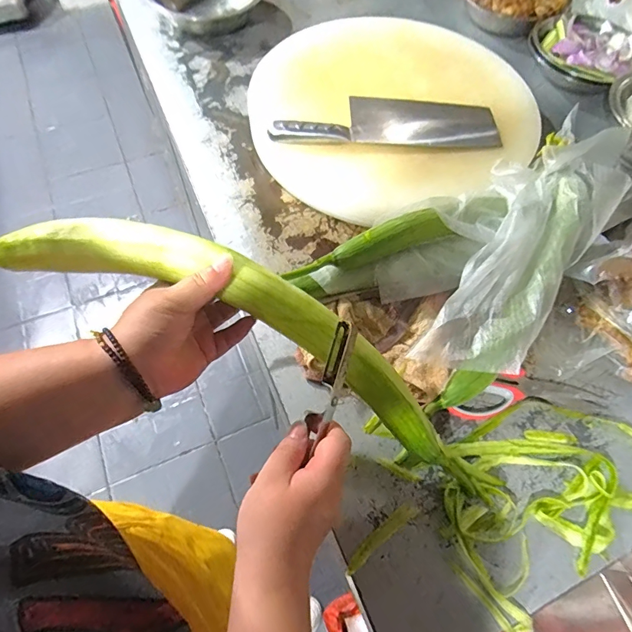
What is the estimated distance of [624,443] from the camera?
17.28 inches

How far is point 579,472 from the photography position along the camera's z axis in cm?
42.1

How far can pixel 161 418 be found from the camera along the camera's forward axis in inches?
48.28

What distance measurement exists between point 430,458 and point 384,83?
547 mm

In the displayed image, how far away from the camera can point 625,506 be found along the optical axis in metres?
0.41

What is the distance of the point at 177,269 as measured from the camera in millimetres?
318

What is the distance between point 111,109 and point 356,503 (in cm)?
204.9

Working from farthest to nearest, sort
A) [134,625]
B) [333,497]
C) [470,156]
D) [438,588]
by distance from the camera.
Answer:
[470,156] → [438,588] → [333,497] → [134,625]

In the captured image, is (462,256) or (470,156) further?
(470,156)

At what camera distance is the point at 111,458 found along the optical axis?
3.861 ft

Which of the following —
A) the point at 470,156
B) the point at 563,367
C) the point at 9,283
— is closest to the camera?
the point at 563,367

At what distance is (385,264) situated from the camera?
0.46m

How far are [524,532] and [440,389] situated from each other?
15.4 cm

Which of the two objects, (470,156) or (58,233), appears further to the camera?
(470,156)

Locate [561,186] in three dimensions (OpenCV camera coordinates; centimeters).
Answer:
(30.4, -16.1, 51.7)

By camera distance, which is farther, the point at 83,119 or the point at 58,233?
the point at 83,119

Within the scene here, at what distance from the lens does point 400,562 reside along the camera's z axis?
0.38 m

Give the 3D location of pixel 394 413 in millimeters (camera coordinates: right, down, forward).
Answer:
(67, 83, 356)

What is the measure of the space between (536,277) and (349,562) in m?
0.34

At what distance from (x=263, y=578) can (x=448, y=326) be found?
0.28m

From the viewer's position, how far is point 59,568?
0.653 feet

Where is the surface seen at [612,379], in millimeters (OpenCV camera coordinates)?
(336, 72, 474)

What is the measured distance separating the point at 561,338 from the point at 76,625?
49.5cm
